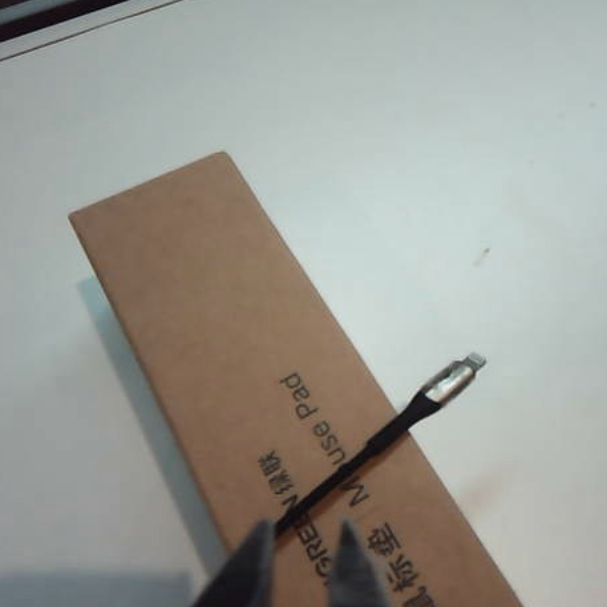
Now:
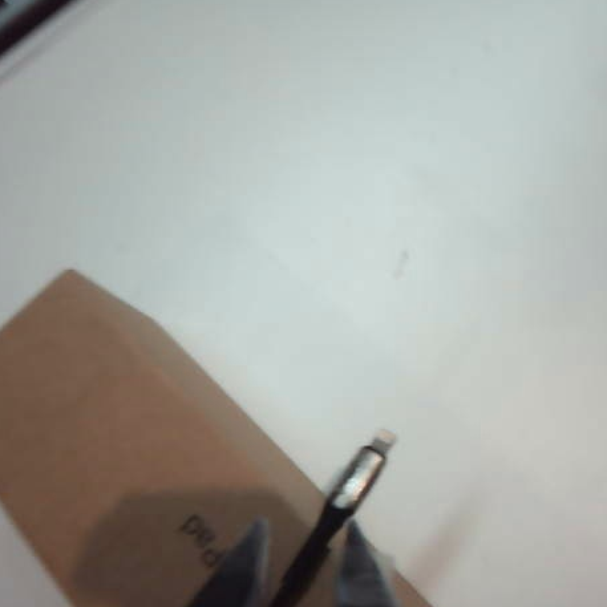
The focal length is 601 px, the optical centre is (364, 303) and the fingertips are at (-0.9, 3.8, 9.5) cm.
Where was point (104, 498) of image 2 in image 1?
[217, 337]
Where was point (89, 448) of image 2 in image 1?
[212, 293]
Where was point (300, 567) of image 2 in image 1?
[384, 439]
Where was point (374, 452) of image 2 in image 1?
[466, 365]
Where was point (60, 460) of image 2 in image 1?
[183, 295]
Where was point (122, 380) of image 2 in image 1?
[254, 250]
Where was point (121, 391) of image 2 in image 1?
[251, 257]
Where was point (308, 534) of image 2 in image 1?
[394, 416]
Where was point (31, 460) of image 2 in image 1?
[156, 288]
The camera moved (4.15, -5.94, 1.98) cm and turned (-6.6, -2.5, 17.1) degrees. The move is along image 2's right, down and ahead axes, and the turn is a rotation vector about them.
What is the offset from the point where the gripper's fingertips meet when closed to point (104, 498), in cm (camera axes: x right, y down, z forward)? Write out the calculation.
Match in image 1: (217, 337)
Lens distortion: small
Without the rotation = (217, 337) rotated by (6.6, 2.5, -17.1) degrees = (251, 306)
Parallax in y = 306 - 498 = -192 px
Pixels from centre = 306 - 303 = 3 px
Depth = (focal length * move down - pixels from centre * move ahead) / parallax = (601 * (-5.94) - 3 * 1.98) / (-192) = (-3569.94 - 5.94) / (-192) = -3575.88 / (-192) = 18.6 cm
Right of the camera = (x - centre x) * depth / focal length = (104 - 364) * 18.6 / 601 = -8.0 cm
Down from the camera = (y - centre y) * depth / focal length = (498 - 303) * 18.6 / 601 = 6.0 cm
From the fingertips = (right, down, depth) - fingertips = (-8.0, 6.0, 18.6) - (-0.9, 3.8, 9.5) = (-7.1, 2.2, 9.1) cm
Between the fingers? no
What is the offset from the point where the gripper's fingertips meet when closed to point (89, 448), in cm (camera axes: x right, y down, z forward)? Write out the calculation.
Match in image 1: (212, 293)
Lens distortion: small
Without the rotation = (212, 293) rotated by (6.6, 2.5, -17.1) degrees = (232, 266)
Parallax in y = 266 - 448 = -182 px
Pixels from centre = 266 - 303 = -37 px
Depth = (focal length * move down - pixels from centre * move ahead) / parallax = (601 * (-5.94) - (-37) * 1.98) / (-182) = (-3569.94 - (-73.26)) / (-182) = -3496.68 / (-182) = 19.2 cm
Right of the camera = (x - centre x) * depth / focal length = (89 - 364) * 19.2 / 601 = -8.8 cm
Down from the camera = (y - centre y) * depth / focal length = (448 - 303) * 19.2 / 601 = 4.6 cm
From the fingertips = (right, down, depth) - fingertips = (-8.8, 4.6, 19.2) - (-0.9, 3.8, 9.5) = (-7.9, 0.8, 9.7) cm
Between the fingers? no
